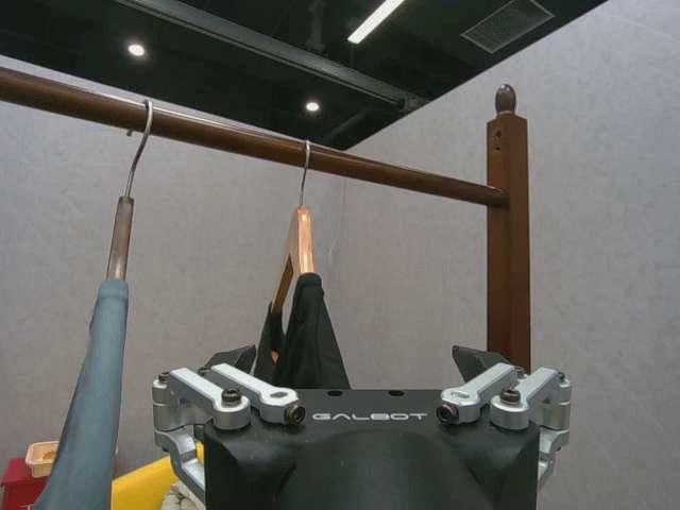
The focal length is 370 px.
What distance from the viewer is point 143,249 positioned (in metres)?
1.012

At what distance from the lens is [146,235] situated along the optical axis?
1.014m

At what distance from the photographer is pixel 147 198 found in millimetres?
1014

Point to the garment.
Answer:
(305, 330)

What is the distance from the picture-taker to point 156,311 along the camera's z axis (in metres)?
1.010
